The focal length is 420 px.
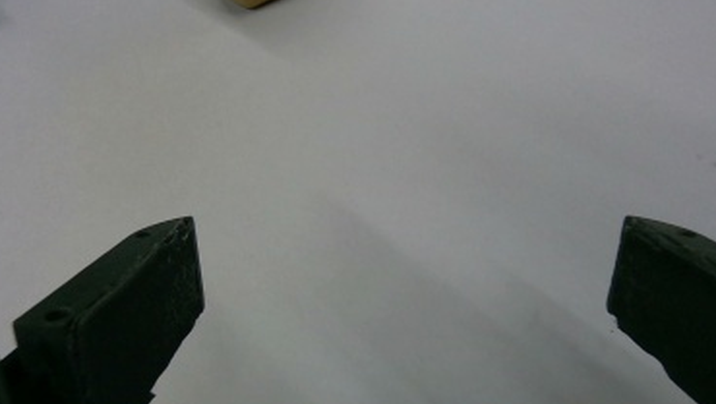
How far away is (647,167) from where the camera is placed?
0.454 ft

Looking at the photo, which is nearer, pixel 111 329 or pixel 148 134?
pixel 111 329

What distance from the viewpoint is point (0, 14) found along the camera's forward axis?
28.5 centimetres

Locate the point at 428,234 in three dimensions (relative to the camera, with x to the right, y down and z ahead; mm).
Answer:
(24, 11, 140)

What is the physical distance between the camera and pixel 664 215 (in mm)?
129

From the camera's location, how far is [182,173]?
176mm

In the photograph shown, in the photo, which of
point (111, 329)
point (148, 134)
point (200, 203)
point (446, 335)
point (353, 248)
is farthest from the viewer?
point (148, 134)

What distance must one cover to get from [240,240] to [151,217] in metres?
0.042

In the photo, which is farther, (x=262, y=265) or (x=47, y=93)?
(x=47, y=93)

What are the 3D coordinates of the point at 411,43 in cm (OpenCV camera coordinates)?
(2.4, -7.3, 19.2)

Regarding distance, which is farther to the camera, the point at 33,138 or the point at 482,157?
the point at 33,138

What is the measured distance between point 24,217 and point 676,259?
22.5 cm

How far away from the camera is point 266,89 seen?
19.3 centimetres

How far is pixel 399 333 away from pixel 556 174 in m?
0.076

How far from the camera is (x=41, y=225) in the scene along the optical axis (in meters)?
0.176

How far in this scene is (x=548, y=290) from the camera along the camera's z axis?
12.4cm

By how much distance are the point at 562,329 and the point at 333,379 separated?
0.067 metres

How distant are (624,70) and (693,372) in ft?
0.427

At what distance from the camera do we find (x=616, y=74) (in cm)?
16.1

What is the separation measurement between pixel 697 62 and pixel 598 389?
0.131m

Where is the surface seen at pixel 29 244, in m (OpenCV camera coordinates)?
(-0.133, 0.017, 0.172)

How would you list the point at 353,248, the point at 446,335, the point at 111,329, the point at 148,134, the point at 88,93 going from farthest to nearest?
the point at 88,93, the point at 148,134, the point at 353,248, the point at 446,335, the point at 111,329

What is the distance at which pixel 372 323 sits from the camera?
0.129m
